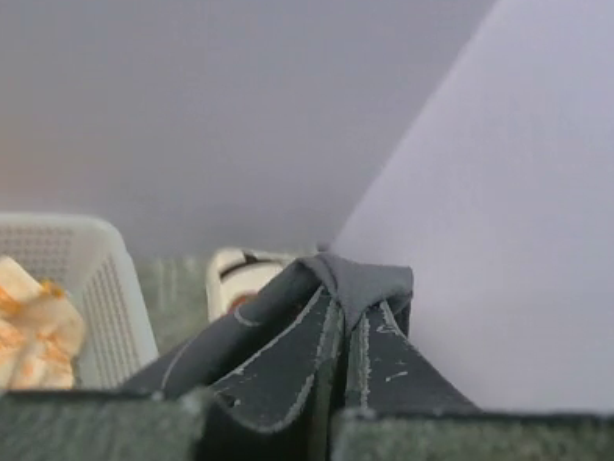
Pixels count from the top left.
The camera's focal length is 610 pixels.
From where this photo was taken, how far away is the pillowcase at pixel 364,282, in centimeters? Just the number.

13.9

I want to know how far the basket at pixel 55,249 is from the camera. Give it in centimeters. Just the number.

76.9

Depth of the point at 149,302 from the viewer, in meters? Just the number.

0.857

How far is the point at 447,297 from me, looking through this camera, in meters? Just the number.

0.887

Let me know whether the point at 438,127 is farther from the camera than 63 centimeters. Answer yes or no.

Yes

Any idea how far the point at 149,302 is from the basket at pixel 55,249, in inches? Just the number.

5.7

